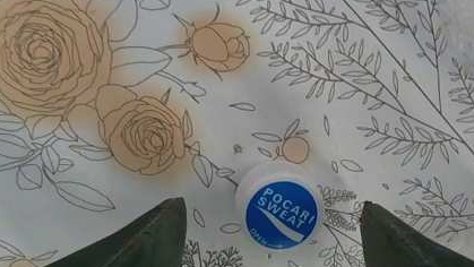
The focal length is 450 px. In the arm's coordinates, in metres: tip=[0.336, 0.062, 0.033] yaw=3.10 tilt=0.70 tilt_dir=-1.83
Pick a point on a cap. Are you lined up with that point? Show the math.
Cap: at (279, 208)
Spot straight below the gripper: (273, 212)
Offset right in the image ≈ 0.002 m
Offset up in the image ≈ 0.002 m
Image right, in the arm's axes = (cos(yaw), sin(yaw)) = (cos(3.10), sin(3.10)) = (-0.999, 0.042)
Image up, in the arm's axes = (-sin(yaw), cos(yaw)) = (-0.042, -0.999)
Move = offset right · image right + offset up · image up = 0.002 · (-0.999, 0.042) + 0.002 · (-0.042, -0.999) = (-0.002, -0.002) m
Goal = tip + move = (0.336, 0.062) + (-0.002, -0.002) = (0.334, 0.060) m
Distance to move = √((-0.002)² + (-0.002)²) = 0.003 m
Lined up (within 0.02 m)? 0.003 < 0.02, so yes
